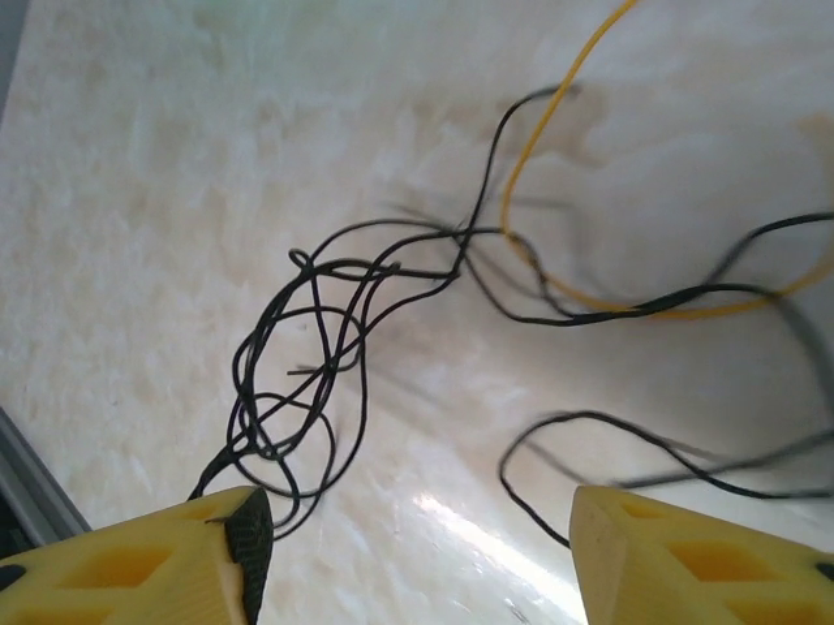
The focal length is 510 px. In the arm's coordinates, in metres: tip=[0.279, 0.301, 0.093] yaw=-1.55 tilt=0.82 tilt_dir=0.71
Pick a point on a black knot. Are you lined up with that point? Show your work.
Black knot: pixel (302, 371)
Where the gripper would land if it went straight down: (562, 464)
Error right in the picture ≈ -0.110 m
Error up in the picture ≈ 0.032 m
Picture right, in the arm's axes = (cos(yaw), sin(yaw)) = (cos(-1.55), sin(-1.55)) = (0.021, -1.000)
Picture up, in the arm's axes = (-sin(yaw), cos(yaw)) = (1.000, 0.021)
Move = error right * picture right + error up * picture up = -0.110 * (0.021, -1.000) + 0.032 * (1.000, 0.021) = (0.030, 0.111) m
New position = tip + move = (0.279, 0.301) + (0.030, 0.111) = (0.309, 0.412) m
Distance to move = sqrt(0.030^2 + 0.111^2) = 0.115 m
Lined up (within 0.02 m)? 0.115 >= 0.02, so no
